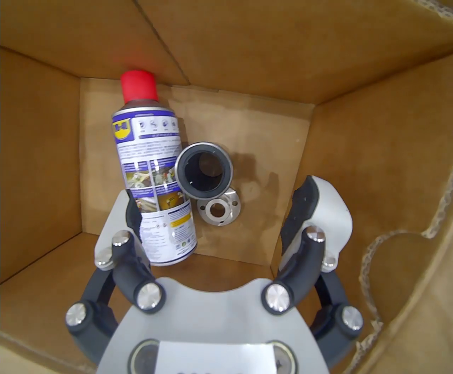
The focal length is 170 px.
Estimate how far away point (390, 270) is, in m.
0.078
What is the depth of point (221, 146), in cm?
20.7
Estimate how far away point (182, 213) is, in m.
0.176
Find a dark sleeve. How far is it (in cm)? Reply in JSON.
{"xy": [205, 171], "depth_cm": 21.5}
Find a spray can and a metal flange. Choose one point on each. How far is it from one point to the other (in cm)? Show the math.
Spray can: at (152, 170), depth ≈ 15.6 cm
Metal flange: at (218, 209), depth ≈ 21.5 cm
Difference in the image plane ≈ 7.6 cm
Depth difference = 21.5 - 15.6 = 5.9 cm
Straight-line distance = √(difference in the image plane² + depth difference²) = √(7.6² + 5.9²) = 9.6 cm
